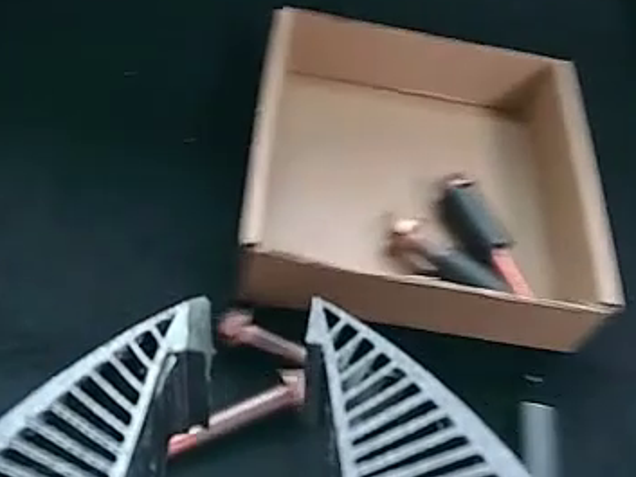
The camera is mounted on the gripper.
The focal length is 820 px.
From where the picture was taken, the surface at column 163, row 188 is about 35.7 centimeters away.
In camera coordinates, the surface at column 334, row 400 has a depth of 10.5 centimeters.
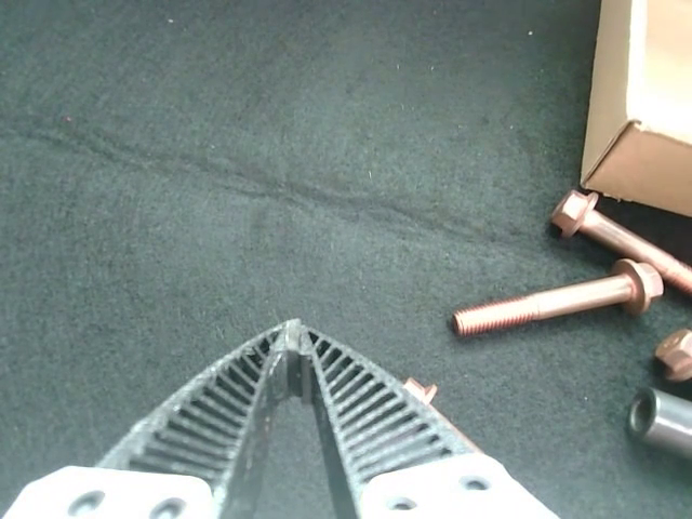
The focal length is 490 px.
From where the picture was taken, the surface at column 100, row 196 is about 19.1 centimeters away.
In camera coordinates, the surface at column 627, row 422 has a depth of 15.9 centimeters.
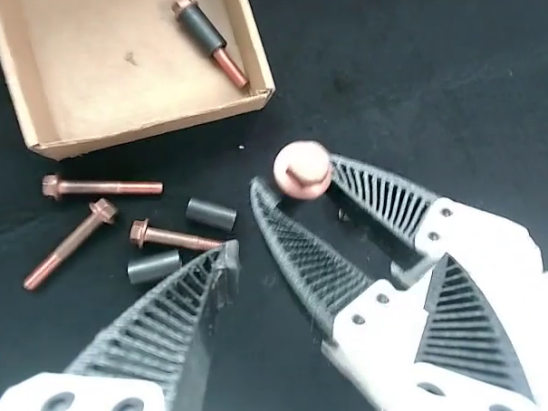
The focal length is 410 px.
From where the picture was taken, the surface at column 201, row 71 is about 29.4 centimeters away.
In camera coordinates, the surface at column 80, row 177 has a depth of 28.1 centimeters.
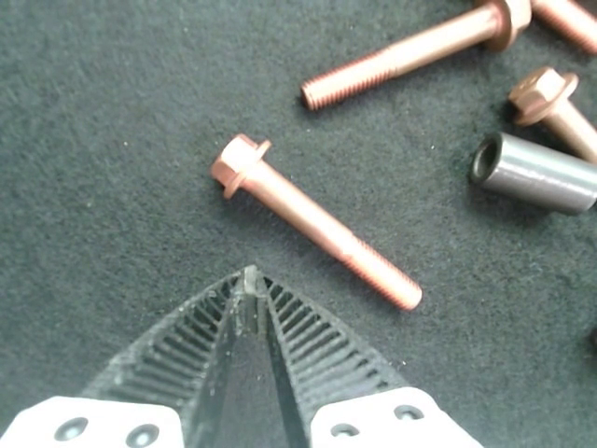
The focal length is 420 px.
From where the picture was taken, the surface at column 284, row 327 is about 10.0 centimeters away.
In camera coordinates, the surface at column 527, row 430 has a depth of 13.4 centimeters.
